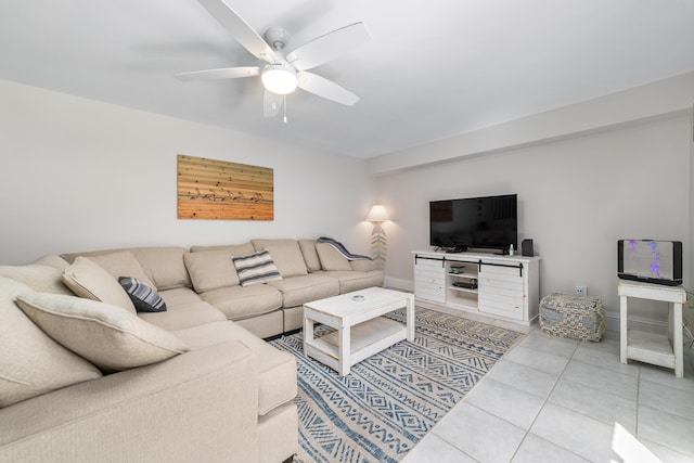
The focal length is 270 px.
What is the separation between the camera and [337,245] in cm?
404

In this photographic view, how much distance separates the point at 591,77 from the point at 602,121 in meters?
0.57

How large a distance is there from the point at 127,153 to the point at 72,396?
275 cm

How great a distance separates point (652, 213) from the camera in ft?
8.38

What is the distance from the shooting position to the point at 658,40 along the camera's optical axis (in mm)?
1797

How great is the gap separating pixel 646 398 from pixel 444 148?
3053mm

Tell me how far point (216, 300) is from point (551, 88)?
3482 millimetres

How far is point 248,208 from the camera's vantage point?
352 centimetres

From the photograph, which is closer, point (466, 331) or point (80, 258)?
point (80, 258)

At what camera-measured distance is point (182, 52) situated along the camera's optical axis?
6.16ft

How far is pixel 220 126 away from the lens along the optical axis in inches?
128

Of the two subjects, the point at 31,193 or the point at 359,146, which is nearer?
the point at 31,193

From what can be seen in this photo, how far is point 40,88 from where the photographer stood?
2.34m

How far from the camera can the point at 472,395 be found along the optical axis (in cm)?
174

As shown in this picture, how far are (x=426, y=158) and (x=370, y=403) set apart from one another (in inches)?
129

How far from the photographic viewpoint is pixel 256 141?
361cm

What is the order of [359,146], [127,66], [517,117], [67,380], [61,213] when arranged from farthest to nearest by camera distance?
[359,146] > [517,117] > [61,213] > [127,66] > [67,380]

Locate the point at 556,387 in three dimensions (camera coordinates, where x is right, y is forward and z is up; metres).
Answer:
(1.39, 1.80, -1.03)

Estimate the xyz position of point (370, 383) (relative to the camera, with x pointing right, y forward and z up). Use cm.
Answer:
(16, 189, -105)

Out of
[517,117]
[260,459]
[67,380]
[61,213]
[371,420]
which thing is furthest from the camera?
[517,117]

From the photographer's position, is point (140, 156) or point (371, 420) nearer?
point (371, 420)

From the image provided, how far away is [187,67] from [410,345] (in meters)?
2.92

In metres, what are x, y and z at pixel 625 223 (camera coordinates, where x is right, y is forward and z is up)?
(2.75, 2.69, 0.08)
